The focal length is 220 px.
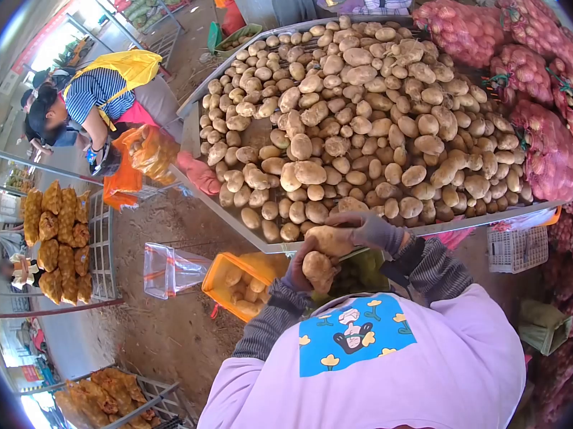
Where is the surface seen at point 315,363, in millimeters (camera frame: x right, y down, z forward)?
(34, 184, 225)

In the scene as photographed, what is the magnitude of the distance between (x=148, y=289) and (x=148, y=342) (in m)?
1.44

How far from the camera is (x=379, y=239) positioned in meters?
0.39

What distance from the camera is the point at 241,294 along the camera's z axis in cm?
107.1

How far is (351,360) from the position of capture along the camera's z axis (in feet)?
0.70

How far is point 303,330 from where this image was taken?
0.984 ft

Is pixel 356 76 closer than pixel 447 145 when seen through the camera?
No

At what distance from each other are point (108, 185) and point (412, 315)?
6.098 feet

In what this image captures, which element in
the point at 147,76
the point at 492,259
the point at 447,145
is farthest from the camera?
the point at 492,259

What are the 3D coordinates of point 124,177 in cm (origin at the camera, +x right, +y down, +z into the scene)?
(-110.2, -24.4, 118.1)

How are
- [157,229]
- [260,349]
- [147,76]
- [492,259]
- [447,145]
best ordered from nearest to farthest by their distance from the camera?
[260,349] → [447,145] → [147,76] → [492,259] → [157,229]

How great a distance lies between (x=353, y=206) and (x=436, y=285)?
29.3 cm

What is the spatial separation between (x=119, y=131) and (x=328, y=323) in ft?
10.13

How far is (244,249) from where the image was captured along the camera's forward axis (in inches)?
60.60

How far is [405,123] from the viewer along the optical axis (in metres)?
0.50

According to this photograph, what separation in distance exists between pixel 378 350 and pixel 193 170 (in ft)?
2.55

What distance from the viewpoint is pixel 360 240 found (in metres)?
0.40

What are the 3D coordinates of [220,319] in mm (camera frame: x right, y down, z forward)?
(-514, 810, 1508)

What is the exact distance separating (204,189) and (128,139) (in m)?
0.93

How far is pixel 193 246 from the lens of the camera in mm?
1646

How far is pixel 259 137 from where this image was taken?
75.6 centimetres
